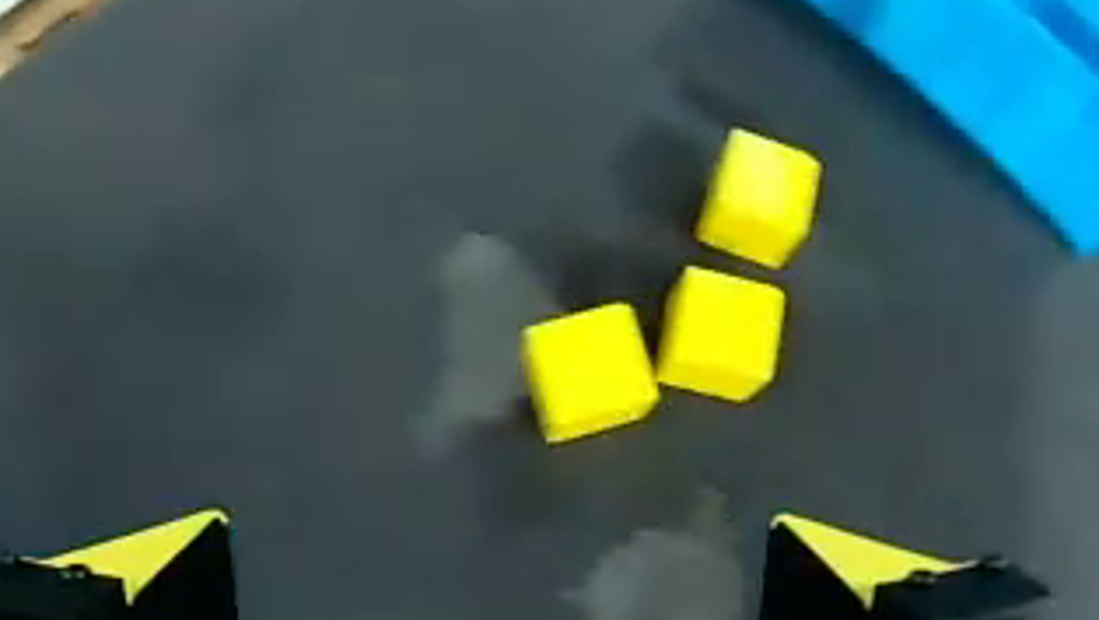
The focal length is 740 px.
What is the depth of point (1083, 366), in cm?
23.2
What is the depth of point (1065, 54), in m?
0.202
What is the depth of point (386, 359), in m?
0.239
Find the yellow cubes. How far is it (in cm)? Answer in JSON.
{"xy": [593, 373], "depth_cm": 20.5}
